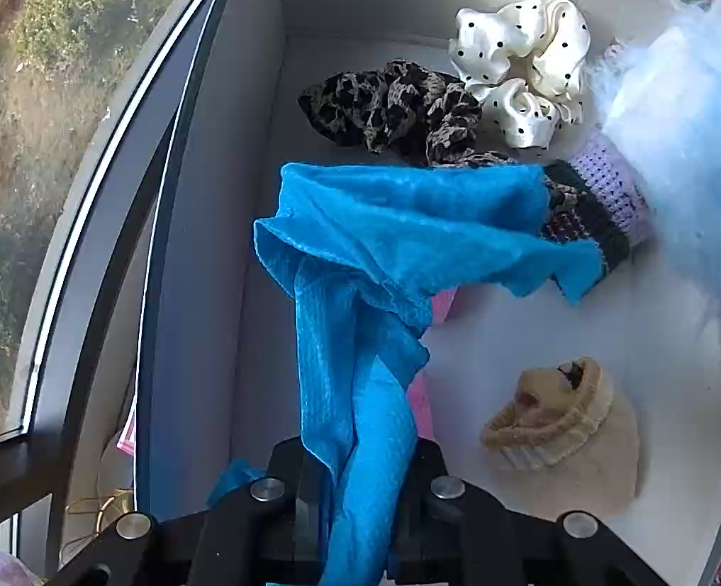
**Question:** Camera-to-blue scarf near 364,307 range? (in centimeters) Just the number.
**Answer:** 9.7

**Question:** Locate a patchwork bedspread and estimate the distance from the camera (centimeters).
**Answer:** Not in this picture

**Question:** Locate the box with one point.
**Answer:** 250,94

